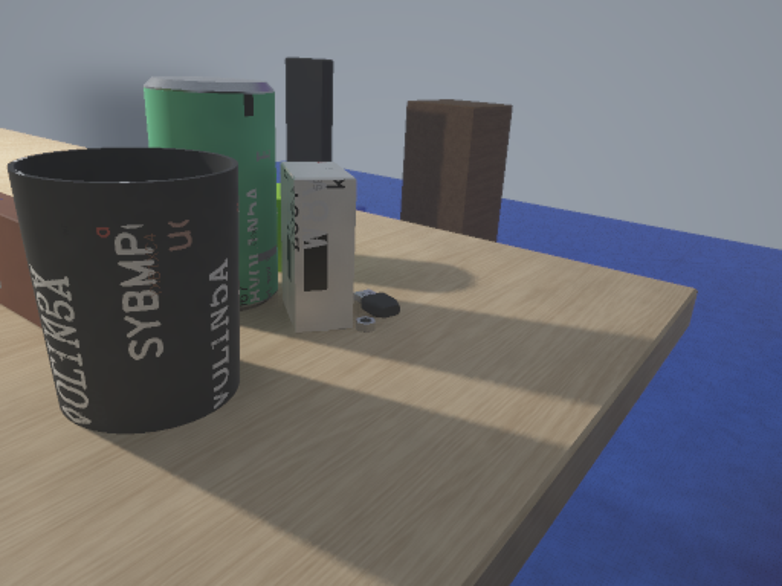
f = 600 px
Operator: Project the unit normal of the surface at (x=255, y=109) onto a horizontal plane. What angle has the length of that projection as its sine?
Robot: approximately 90°
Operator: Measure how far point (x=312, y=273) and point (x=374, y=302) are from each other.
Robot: approximately 4.7 centimeters
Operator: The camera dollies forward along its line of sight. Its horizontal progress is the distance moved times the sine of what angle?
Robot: approximately 69°
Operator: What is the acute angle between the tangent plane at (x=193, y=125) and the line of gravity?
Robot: approximately 0°
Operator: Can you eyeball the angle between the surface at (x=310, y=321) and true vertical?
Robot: approximately 0°
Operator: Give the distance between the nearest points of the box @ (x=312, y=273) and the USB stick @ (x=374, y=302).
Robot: approximately 1.0 centimeters
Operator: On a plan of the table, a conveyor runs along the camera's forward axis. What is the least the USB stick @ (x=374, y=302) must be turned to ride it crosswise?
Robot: approximately 54°
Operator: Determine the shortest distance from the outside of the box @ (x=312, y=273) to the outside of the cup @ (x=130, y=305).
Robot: approximately 3.9 centimeters
